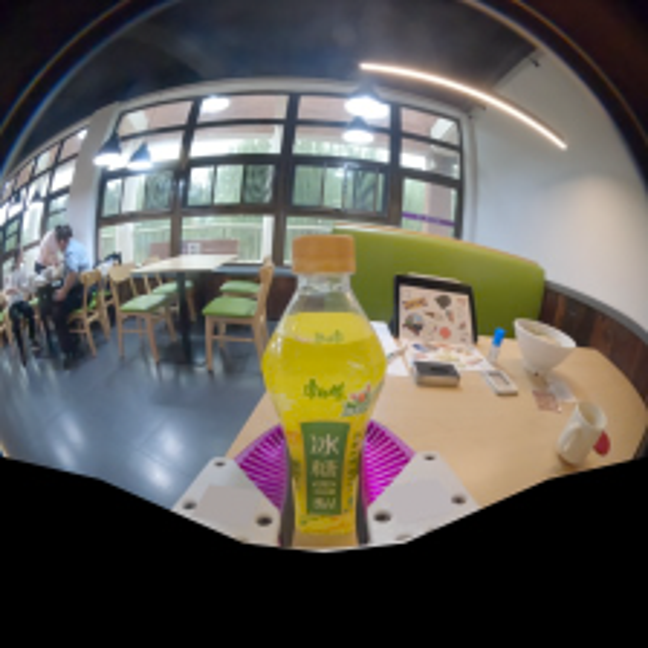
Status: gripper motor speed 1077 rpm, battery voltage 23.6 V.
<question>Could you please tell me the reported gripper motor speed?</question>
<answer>1077 rpm</answer>
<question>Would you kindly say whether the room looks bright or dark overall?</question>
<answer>Bright</answer>
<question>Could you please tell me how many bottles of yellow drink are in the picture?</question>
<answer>One</answer>
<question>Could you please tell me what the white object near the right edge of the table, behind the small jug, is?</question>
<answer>It is a white bowl.</answer>
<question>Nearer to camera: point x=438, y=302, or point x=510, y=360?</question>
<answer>Looks like point x=510, y=360.</answer>
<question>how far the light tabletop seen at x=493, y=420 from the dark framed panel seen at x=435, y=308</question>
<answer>Approximately 0.392 m.</answer>
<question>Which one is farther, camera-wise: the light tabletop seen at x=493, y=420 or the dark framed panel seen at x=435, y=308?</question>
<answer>The dark framed panel is further.</answer>
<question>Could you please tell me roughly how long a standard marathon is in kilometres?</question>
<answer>About 42 kilometres</answer>
